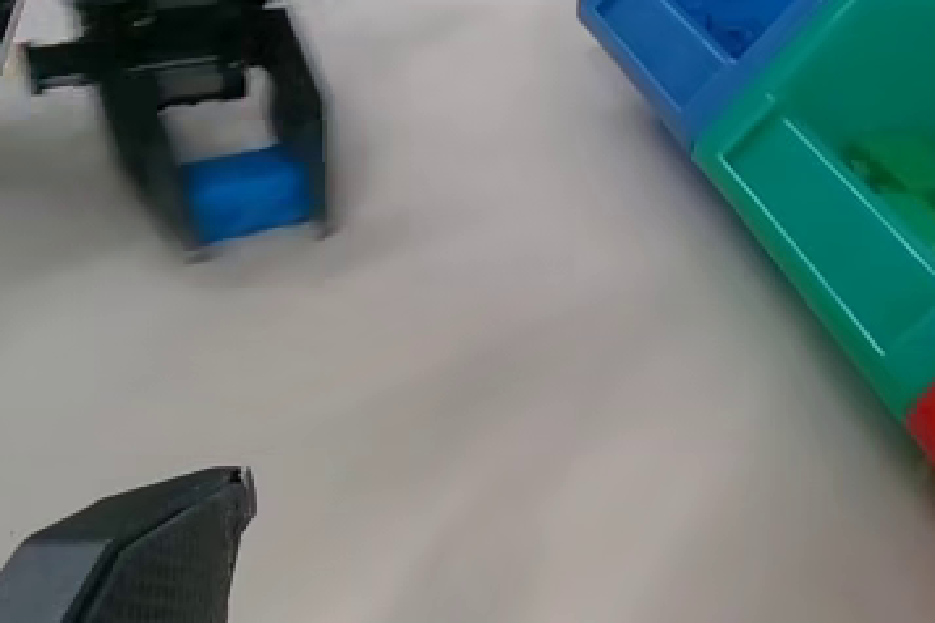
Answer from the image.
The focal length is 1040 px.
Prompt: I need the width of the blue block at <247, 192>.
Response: The blue block at <247, 192>: about 2.2 centimeters.

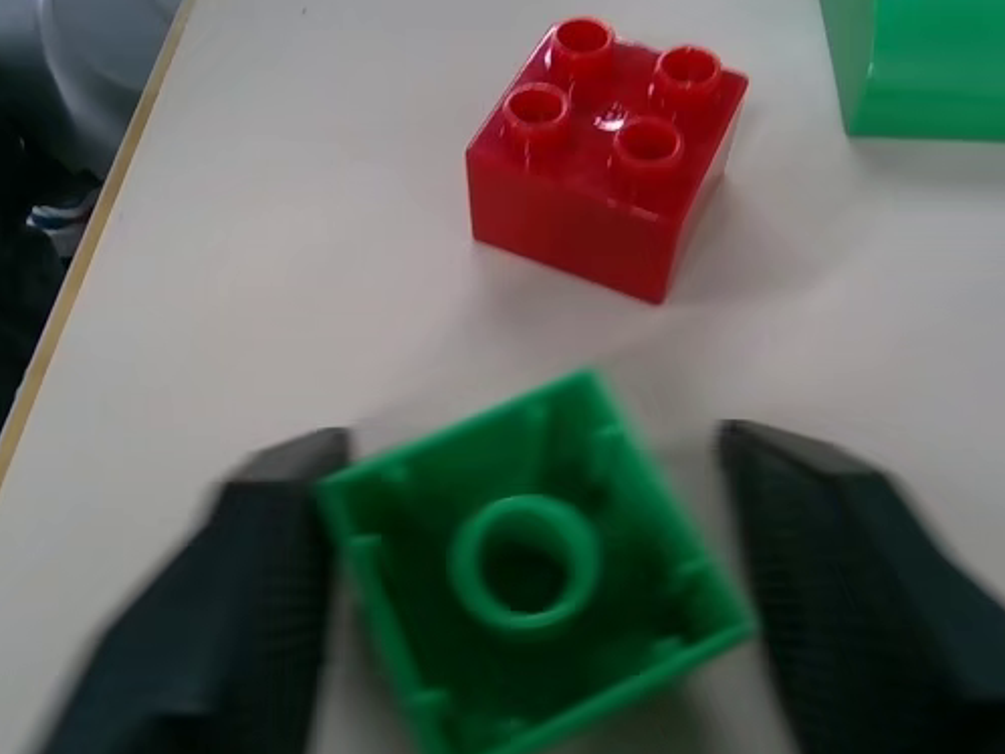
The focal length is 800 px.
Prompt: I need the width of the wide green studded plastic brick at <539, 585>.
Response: The wide green studded plastic brick at <539, 585>: about 3.0 centimeters.

